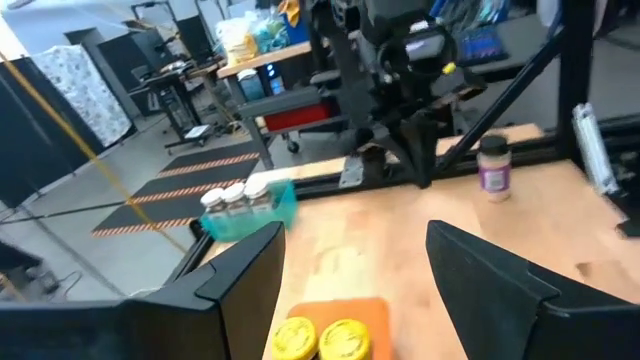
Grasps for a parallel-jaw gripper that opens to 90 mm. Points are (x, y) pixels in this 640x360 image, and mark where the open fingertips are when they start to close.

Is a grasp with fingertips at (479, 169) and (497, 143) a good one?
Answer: Yes

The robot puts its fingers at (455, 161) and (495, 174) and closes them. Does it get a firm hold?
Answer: No

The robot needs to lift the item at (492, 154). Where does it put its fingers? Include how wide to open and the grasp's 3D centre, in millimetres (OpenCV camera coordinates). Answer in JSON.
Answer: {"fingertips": [[472, 158], [517, 155]], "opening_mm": 68, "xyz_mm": [290, -44, 544]}

